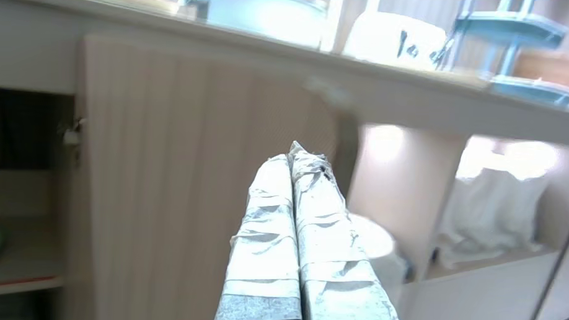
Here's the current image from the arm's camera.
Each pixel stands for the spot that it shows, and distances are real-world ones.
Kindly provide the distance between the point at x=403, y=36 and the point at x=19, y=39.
From the point at x=403, y=36 to the point at x=19, y=39 it is 43.6 in.
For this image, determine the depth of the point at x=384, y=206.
From the lens, the point at x=384, y=206 is about 42.5 in away.
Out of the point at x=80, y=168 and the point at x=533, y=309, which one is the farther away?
Of the point at x=80, y=168 and the point at x=533, y=309, the more remote from the camera is the point at x=533, y=309.
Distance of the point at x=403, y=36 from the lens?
Measured from the camera, the point at x=403, y=36 is 50.5 in away.
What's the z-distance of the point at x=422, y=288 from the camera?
The camera is separated from the point at x=422, y=288 by 40.4 in.
